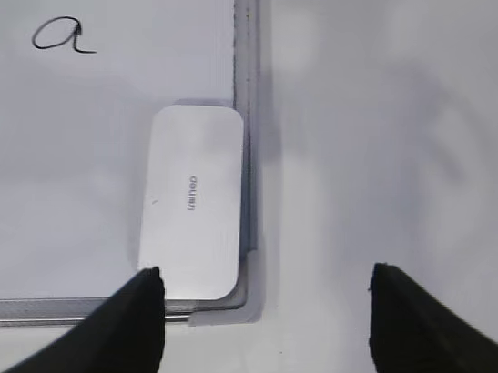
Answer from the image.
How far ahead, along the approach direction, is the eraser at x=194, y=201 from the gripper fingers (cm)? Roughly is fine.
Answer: That'd be 17 cm.
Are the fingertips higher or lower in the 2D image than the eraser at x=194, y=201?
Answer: In the 2D image, the fingertips appear lower than the eraser at x=194, y=201.
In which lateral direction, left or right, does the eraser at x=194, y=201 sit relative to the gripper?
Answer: Going by the photo, left.
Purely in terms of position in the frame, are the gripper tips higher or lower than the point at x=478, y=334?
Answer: The gripper tips are higher in the frame.
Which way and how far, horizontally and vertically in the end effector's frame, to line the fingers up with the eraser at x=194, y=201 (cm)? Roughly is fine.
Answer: It's 4 cm left and 5 cm down.
